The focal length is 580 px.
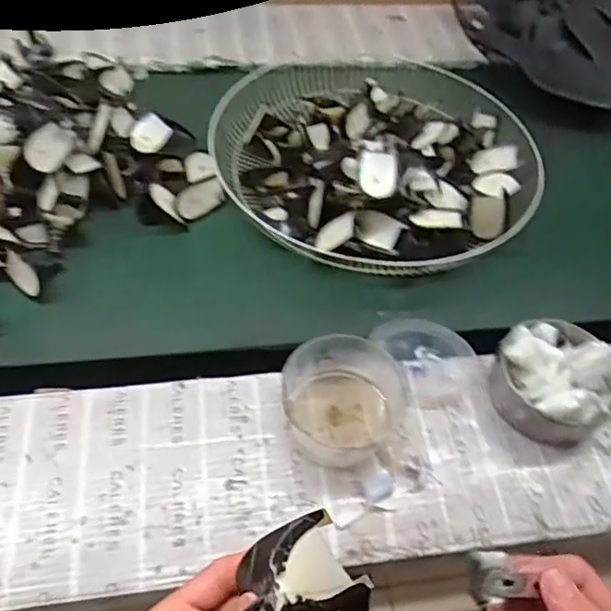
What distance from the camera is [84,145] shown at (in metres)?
0.750

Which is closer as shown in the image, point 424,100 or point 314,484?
point 314,484

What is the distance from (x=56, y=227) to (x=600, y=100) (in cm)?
85.8

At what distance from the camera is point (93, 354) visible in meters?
0.686

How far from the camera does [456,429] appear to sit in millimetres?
596

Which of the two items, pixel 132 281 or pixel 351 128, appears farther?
pixel 351 128

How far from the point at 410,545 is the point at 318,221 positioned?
398 millimetres

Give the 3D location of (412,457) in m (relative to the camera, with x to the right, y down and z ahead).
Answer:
(0.103, 0.147, 0.567)

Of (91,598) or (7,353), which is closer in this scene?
(91,598)

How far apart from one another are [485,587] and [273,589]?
104 mm

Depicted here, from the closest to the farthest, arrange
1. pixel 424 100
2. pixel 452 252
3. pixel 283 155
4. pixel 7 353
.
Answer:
pixel 7 353
pixel 452 252
pixel 283 155
pixel 424 100

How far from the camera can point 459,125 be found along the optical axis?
823 millimetres

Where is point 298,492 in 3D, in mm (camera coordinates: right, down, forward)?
(-6, 175, 545)

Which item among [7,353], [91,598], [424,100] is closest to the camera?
[91,598]

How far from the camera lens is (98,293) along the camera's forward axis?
71.0 centimetres

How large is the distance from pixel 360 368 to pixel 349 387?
1.32 inches

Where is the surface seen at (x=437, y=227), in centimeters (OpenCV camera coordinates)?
(16.0, -9.4, 70.4)

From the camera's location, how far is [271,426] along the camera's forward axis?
58.6 centimetres

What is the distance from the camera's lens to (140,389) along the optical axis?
0.595 m

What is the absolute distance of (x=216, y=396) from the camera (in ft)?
1.956

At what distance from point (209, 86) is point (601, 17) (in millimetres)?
718

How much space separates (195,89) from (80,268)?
0.417 m

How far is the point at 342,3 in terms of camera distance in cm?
115.4
